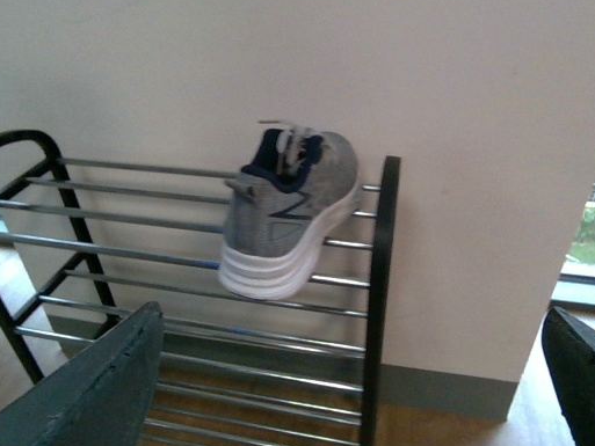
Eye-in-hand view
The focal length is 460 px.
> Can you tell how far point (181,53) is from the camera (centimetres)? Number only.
55.3
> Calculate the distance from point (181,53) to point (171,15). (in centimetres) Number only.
4.3
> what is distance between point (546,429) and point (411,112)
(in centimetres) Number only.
69.3
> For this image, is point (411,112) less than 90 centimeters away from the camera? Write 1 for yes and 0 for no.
1
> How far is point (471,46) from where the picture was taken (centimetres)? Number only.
48.5
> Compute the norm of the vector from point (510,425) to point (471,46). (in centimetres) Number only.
71.8
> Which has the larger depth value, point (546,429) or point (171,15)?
point (546,429)
